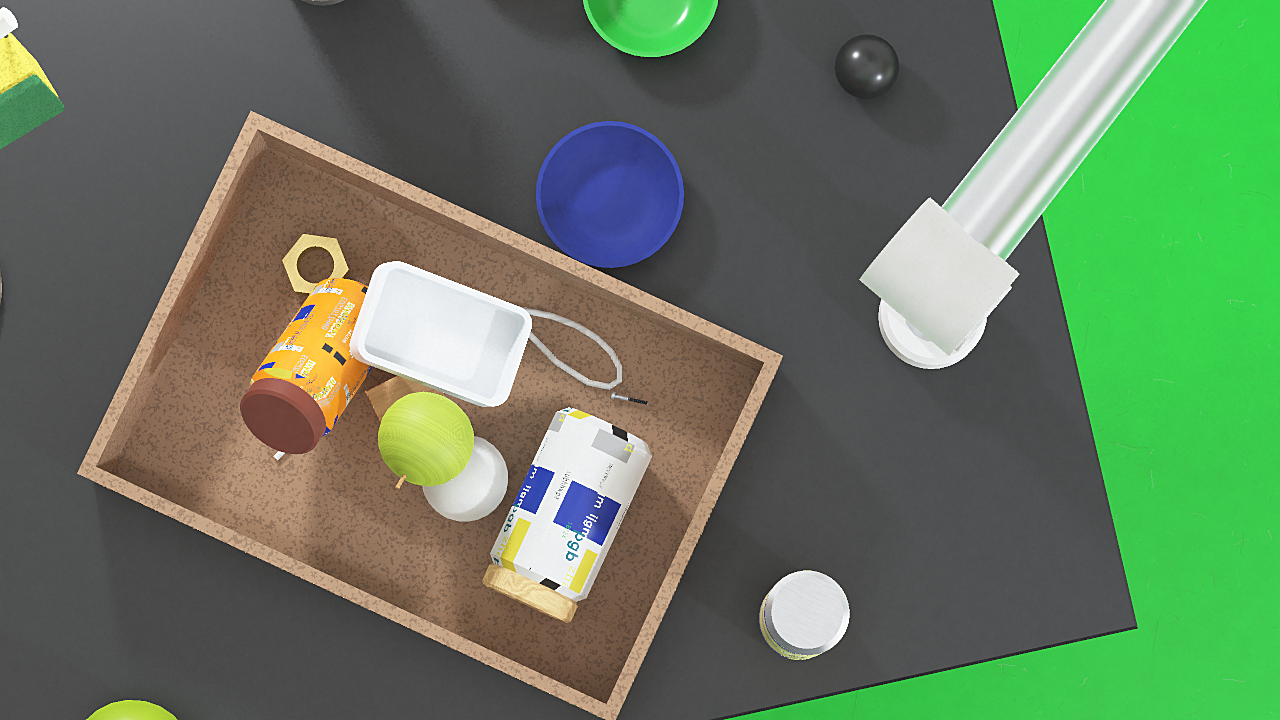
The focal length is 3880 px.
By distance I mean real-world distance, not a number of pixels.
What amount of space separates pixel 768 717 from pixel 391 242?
876 millimetres

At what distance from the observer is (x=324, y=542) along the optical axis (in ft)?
8.396

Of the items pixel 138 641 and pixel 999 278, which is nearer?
pixel 999 278

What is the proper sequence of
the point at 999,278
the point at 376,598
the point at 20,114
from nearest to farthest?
the point at 999,278, the point at 20,114, the point at 376,598

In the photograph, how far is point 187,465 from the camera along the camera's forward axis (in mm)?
2564

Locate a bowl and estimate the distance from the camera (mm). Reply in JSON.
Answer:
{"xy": [609, 194], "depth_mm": 2582}

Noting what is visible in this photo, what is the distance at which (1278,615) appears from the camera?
10.914ft

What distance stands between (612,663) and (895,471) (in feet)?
0.742

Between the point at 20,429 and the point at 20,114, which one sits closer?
the point at 20,114

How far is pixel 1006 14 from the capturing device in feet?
11.084

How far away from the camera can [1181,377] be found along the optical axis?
3.347 m

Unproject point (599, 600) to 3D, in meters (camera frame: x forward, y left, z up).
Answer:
(2.556, 0.027, -0.159)

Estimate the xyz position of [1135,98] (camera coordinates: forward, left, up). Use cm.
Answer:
(337.1, -43.1, 22.7)

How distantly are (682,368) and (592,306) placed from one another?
0.073 metres

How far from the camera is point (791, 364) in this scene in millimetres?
2575

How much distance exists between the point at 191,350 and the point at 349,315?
0.130 meters

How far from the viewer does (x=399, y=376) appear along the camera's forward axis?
2525 mm

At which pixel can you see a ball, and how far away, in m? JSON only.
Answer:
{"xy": [866, 66], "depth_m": 2.552}

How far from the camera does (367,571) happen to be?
2557 millimetres
